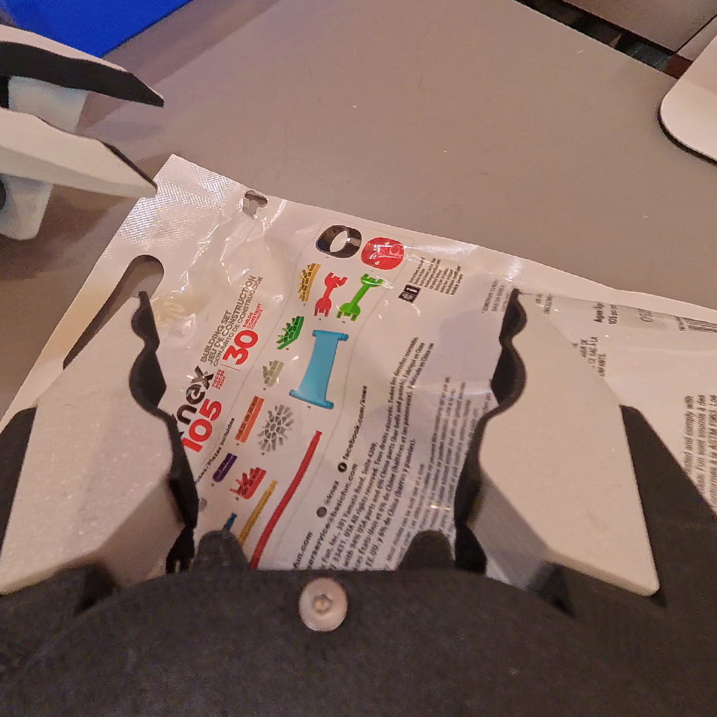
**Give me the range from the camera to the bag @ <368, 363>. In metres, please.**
About 0.172 m

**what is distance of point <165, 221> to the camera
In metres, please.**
About 0.226 m

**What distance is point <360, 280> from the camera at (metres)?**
About 0.194 m

